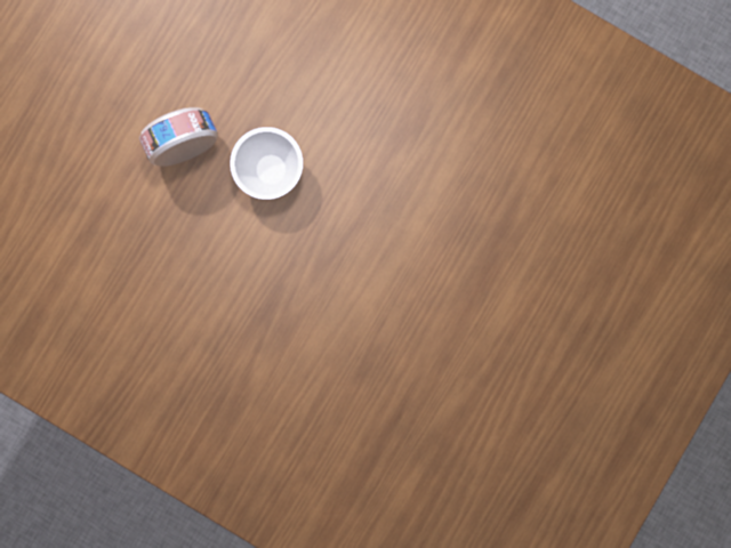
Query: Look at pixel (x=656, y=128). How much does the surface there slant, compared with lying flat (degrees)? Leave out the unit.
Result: 0
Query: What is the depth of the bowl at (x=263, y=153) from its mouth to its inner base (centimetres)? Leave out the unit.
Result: 4
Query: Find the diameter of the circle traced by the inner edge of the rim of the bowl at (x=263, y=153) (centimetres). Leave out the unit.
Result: 7
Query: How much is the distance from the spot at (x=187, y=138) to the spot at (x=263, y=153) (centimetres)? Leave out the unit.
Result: 10
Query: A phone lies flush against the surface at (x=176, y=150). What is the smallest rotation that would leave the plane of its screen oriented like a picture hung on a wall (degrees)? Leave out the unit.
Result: 1
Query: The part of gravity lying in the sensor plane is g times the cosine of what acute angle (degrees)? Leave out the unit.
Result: 88
